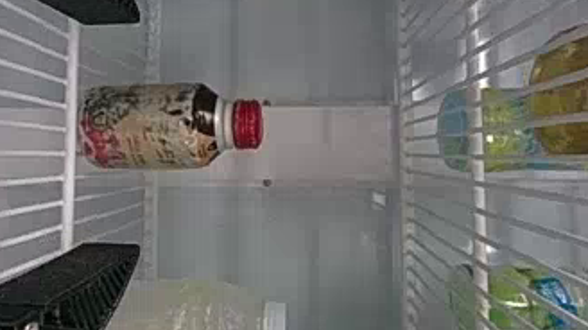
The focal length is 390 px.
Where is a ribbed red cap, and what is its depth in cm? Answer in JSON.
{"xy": [248, 124], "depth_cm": 28.3}
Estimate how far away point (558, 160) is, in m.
0.171
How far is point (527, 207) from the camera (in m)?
0.437
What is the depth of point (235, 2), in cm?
45.4
